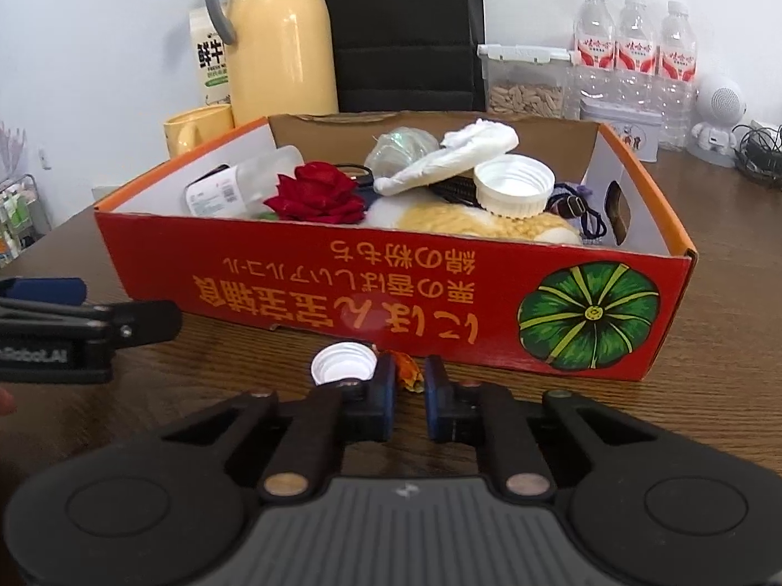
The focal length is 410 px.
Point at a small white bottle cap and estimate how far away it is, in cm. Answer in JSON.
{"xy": [342, 361], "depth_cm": 18.1}
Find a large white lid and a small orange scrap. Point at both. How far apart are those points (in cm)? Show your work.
Large white lid: at (514, 188), depth ≈ 18.7 cm
Small orange scrap: at (408, 368), depth ≈ 17.8 cm
Difference across the image ≈ 9.5 cm
Depth difference = 18.7 − 17.8 = 0.9 cm
Straight-line distance = √(difference across the image² + depth difference²) = √(9.5² + 0.9²) = 9.5 cm
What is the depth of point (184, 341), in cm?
20.6
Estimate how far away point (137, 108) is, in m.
0.817
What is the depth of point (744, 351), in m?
0.172
